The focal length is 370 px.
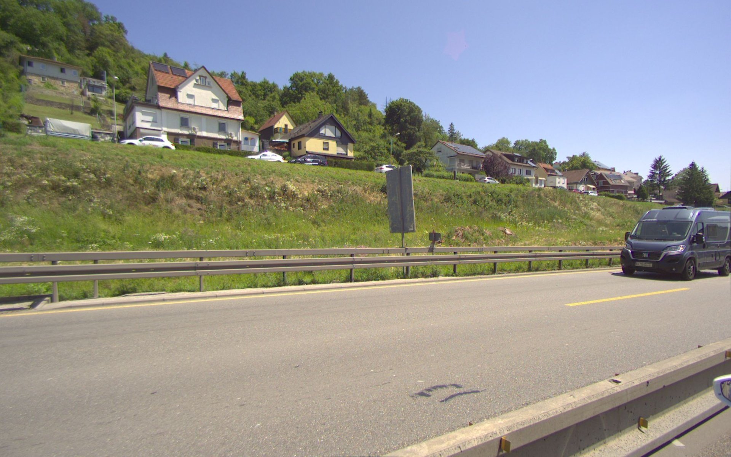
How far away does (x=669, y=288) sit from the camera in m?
10.2

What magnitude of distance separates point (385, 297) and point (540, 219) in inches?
1557

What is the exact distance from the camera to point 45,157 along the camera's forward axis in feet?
68.5

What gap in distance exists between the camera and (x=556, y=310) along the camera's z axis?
7.15 meters

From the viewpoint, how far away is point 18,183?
60.8 ft

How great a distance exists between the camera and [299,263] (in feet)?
31.6

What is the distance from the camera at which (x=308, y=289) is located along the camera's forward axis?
8915 millimetres

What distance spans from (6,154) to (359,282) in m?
21.5

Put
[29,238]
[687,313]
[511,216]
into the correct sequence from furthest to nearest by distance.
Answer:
1. [511,216]
2. [29,238]
3. [687,313]

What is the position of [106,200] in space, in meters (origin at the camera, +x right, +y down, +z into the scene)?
(-14.27, -1.60, 20.47)

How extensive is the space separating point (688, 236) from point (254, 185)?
24370mm

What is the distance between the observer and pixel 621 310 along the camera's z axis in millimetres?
7170

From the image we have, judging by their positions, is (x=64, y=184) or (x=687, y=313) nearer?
(x=687, y=313)

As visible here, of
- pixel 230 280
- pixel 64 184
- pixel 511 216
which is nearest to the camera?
pixel 230 280

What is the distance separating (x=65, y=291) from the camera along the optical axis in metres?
7.82

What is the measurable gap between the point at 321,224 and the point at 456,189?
20576 millimetres

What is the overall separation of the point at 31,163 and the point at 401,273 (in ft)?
67.4

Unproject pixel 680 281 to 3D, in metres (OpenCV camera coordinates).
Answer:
(9.74, 1.51, 11.69)

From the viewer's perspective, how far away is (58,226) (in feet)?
54.4

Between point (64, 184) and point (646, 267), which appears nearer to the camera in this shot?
point (646, 267)

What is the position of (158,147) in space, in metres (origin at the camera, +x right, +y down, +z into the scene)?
(-16.06, -6.20, 28.71)

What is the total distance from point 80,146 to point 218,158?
9406 millimetres

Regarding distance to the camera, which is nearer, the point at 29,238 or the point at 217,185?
the point at 29,238
